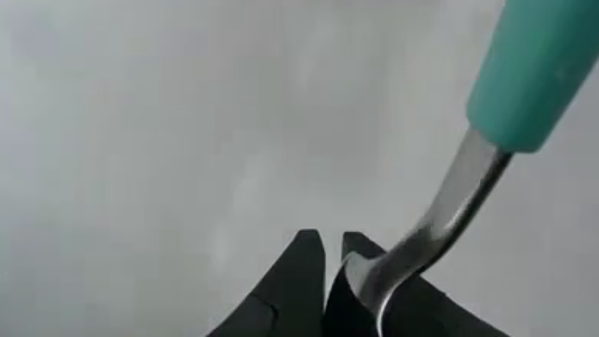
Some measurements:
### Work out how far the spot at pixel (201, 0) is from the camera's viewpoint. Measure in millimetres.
339

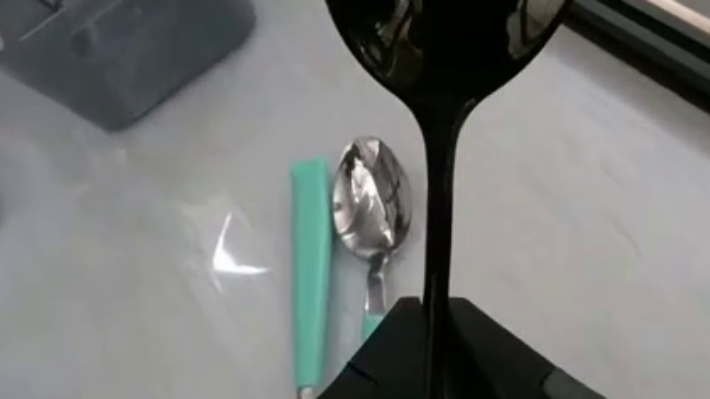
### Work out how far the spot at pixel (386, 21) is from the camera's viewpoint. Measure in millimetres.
91

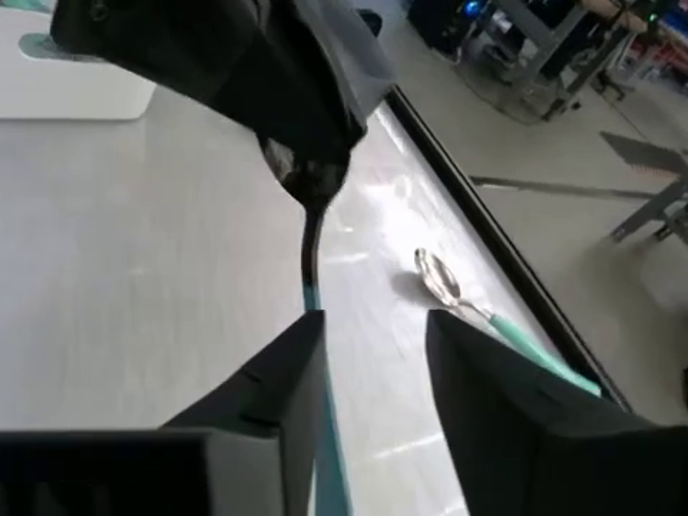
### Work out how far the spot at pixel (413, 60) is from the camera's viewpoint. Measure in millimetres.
3183

